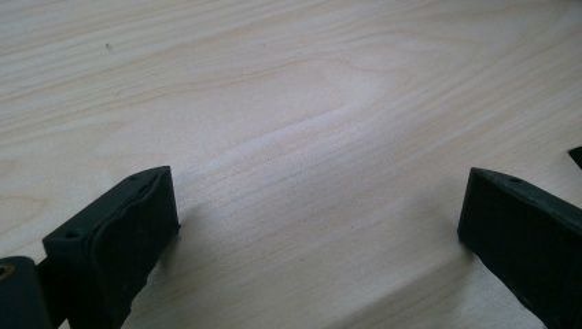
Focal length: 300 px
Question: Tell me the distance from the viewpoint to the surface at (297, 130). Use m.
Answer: I'd say 0.115 m.

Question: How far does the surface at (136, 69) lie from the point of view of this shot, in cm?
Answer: The depth is 13.0 cm.

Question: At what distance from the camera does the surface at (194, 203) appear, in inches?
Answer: Approximately 4.1 in.

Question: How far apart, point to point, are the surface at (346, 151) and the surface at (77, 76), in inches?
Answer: 4.7 in

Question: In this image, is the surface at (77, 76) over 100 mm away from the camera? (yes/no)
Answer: yes

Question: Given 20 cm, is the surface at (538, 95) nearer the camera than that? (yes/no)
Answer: yes

